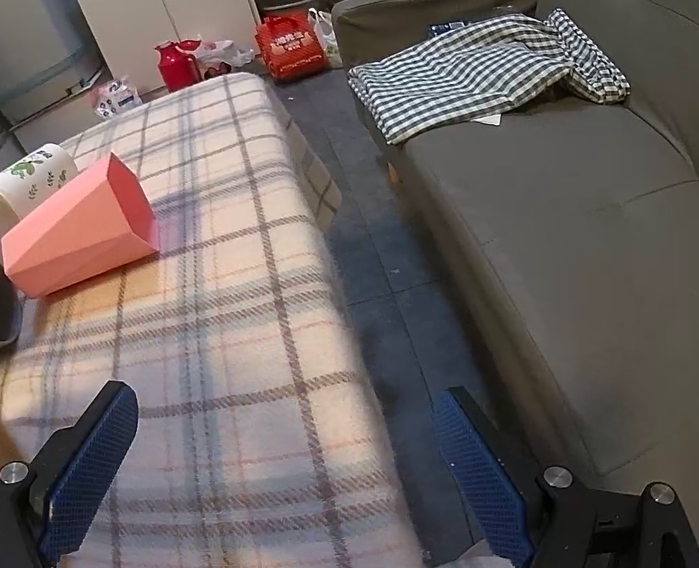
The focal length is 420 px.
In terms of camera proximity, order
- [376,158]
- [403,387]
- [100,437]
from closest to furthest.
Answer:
1. [100,437]
2. [403,387]
3. [376,158]

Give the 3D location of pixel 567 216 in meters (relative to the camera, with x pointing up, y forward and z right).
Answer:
(0.083, 0.485, 0.285)

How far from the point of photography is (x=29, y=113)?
4.456 ft

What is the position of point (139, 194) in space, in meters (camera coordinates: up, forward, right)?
(0.058, 0.238, -0.133)

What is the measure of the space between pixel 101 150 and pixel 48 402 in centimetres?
28.7

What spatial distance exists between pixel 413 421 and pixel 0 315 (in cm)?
60.3

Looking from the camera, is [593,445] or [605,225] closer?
[593,445]

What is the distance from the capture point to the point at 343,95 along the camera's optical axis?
1.407m

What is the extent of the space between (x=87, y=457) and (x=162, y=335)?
0.436ft

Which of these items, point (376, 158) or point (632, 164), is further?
point (376, 158)

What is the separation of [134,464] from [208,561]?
2.26 inches

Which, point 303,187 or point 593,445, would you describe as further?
point 593,445

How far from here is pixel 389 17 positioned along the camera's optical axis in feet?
2.601

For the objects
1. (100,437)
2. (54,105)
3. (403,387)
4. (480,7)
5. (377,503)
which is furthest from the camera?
(54,105)

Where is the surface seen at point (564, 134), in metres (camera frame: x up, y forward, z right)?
(0.239, 0.592, 0.362)

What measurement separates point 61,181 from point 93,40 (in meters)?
1.804

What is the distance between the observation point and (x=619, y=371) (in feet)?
1.161

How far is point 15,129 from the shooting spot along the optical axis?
1380 millimetres

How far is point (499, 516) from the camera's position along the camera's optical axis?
0.244ft

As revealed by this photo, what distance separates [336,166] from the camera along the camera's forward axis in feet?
3.702

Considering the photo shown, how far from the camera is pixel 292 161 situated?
287mm

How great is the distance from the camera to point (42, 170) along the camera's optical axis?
264mm

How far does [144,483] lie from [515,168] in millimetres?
579
